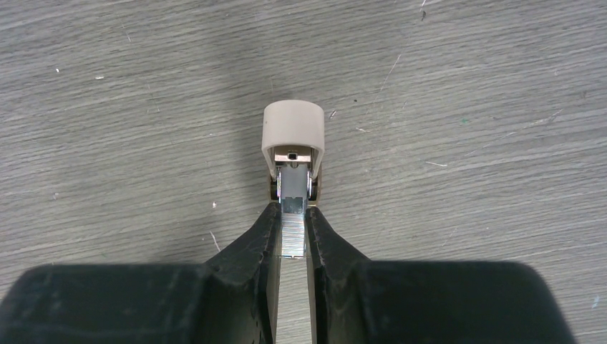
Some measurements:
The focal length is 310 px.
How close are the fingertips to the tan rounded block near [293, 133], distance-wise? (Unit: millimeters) 59
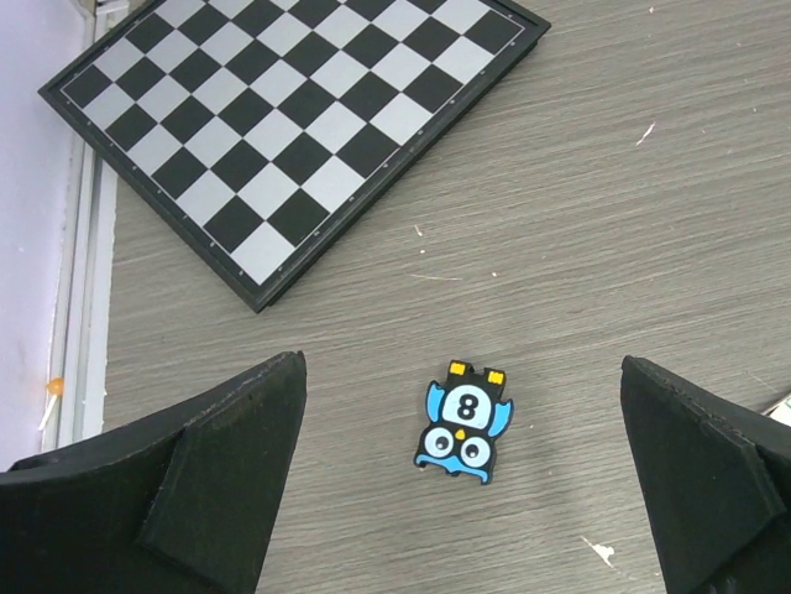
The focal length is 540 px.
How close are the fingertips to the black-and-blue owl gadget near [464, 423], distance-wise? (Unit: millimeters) 185
